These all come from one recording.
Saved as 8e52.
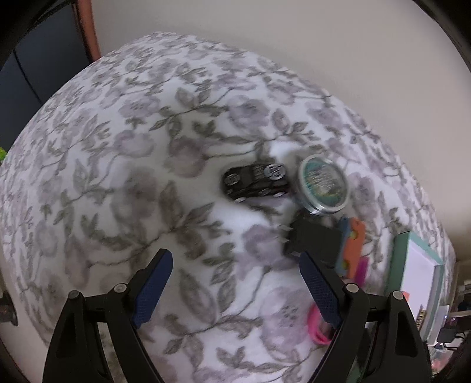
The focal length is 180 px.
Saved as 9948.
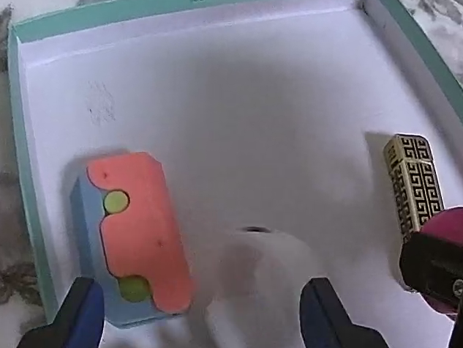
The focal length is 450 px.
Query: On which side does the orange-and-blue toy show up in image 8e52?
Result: right
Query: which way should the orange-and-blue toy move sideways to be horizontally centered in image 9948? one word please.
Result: right
